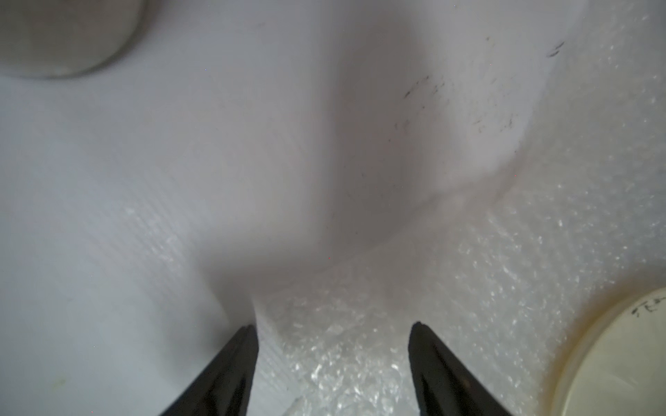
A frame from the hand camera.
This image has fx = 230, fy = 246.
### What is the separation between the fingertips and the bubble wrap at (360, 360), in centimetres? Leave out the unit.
3.7

